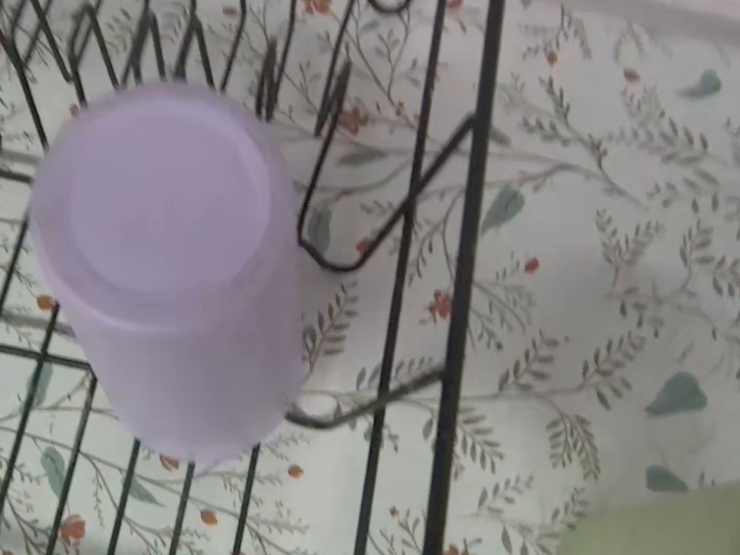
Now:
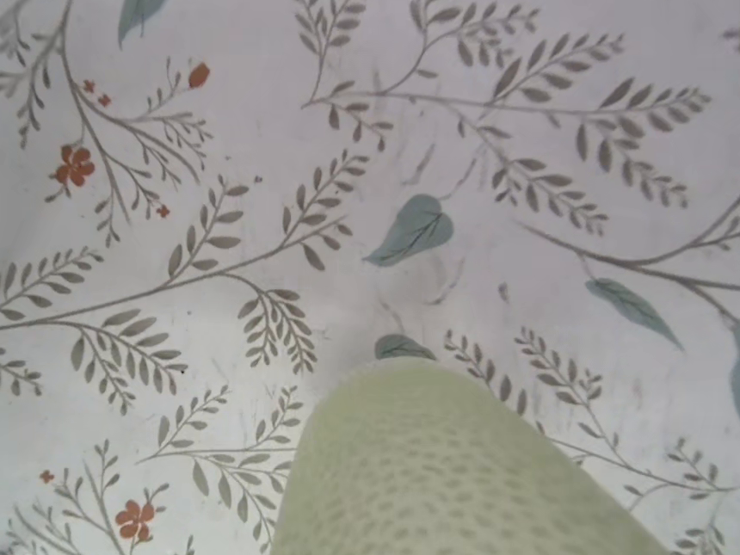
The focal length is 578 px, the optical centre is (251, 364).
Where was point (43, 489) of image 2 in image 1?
[390, 520]
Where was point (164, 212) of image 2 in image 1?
[499, 346]
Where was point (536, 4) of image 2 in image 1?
out of view
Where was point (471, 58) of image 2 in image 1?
[721, 290]
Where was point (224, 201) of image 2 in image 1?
[541, 348]
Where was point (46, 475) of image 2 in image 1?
[393, 510]
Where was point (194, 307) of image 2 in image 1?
[514, 415]
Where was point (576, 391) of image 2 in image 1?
out of view
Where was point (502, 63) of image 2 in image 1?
out of view
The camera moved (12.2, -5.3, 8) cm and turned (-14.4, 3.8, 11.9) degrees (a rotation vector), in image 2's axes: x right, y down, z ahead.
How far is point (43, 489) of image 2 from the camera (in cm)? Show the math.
In image 1: (390, 520)
Lens distortion: small, but non-square pixels can throw off triangulation
Depth by eye ≈ 19.5 cm
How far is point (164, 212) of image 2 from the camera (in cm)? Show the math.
In image 1: (499, 346)
Lens distortion: small, but non-square pixels can throw off triangulation
Depth by eye ≈ 19.7 cm
